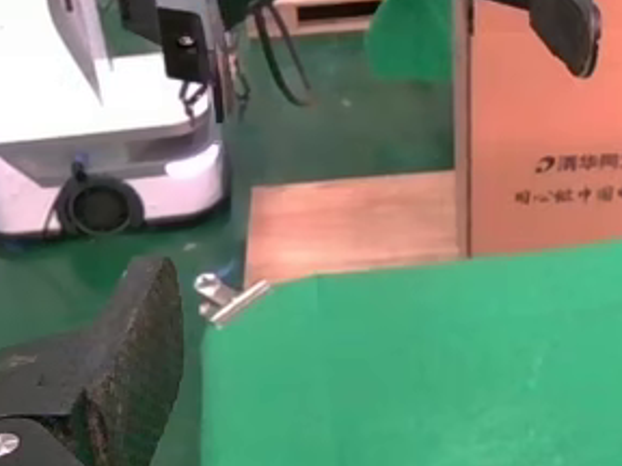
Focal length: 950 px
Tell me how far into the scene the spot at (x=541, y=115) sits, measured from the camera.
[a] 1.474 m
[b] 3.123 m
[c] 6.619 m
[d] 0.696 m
[a]
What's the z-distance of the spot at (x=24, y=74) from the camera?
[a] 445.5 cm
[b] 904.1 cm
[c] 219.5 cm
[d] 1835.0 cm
[c]
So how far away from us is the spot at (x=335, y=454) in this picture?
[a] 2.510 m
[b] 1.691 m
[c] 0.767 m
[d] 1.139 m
[c]
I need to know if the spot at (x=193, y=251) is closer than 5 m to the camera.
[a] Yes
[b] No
[a]
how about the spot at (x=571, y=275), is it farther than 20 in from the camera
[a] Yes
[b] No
[a]
